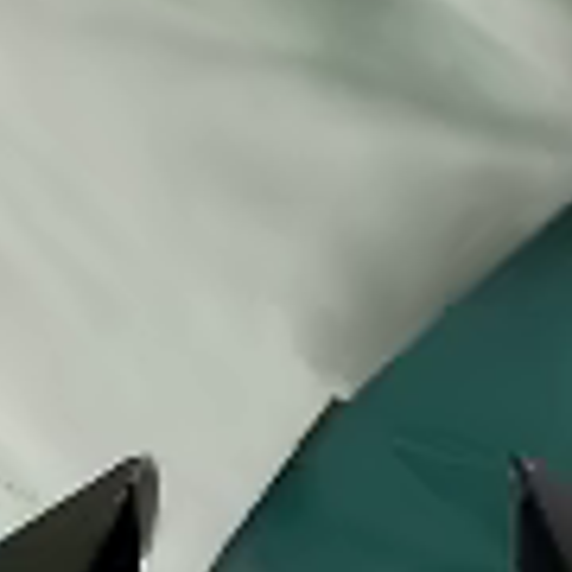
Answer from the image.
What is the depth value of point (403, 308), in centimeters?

approx. 22.9 cm

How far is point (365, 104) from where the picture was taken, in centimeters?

approx. 20.7 cm

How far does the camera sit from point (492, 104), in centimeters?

approx. 19.8 cm

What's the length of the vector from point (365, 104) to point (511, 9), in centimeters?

approx. 2.8 cm

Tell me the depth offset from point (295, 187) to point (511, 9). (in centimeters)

approx. -3.3 cm

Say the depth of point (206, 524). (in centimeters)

approx. 28.7 cm

